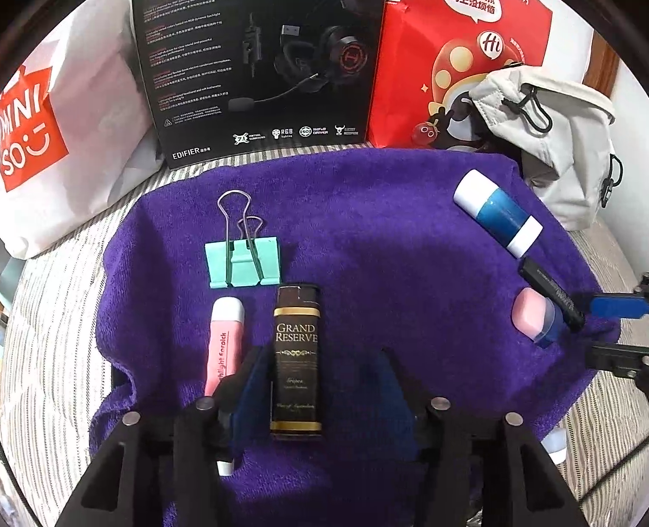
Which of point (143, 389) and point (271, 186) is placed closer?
point (143, 389)

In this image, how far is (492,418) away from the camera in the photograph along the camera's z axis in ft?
0.204

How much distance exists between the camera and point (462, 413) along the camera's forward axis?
2.58 inches

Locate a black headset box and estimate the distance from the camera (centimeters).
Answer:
(259,68), 17.2 centimeters

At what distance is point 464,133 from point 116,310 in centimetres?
34.3

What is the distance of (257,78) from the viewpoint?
17.9 cm

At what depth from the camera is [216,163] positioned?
230 millimetres

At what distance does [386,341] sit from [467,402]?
0.058 meters

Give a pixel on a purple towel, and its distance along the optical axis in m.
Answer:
[390,247], 0.167 m

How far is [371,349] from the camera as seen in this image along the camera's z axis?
12.6cm

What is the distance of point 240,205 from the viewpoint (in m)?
0.167

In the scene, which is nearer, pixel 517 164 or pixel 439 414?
pixel 439 414

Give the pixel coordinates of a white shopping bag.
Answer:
[51, 132]

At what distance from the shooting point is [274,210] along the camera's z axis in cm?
17.5

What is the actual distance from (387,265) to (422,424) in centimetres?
10.5

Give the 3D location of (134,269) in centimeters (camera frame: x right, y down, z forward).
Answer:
(-10.6, 0.1, 11.7)

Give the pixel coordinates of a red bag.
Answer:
(462, 56)

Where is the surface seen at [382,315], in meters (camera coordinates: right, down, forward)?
(0.032, 0.028, 0.138)

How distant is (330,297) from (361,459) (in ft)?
0.285

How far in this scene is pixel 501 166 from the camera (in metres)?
0.203

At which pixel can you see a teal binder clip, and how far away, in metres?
(243, 264), 0.139 metres

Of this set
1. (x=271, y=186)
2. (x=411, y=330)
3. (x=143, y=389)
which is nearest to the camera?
(x=143, y=389)

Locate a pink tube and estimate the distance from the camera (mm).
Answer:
(224,344), 112 mm
